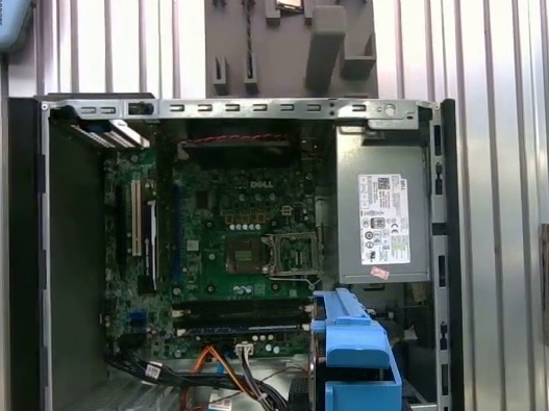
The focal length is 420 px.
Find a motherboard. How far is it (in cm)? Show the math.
Location: (214, 254)
Edges: (106, 253), (320, 246)
Span in pixels = sqrt((320 - 106)^2 + (253 - 246)^2) = 214 px
Physical span: about 24.5 cm
Distance from the camera = focal length * physical span / span in pixels = 420 * 24.5 / 214 = 48.1 cm
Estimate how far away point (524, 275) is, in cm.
53.5
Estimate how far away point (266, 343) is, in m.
0.479
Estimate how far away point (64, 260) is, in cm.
35.9
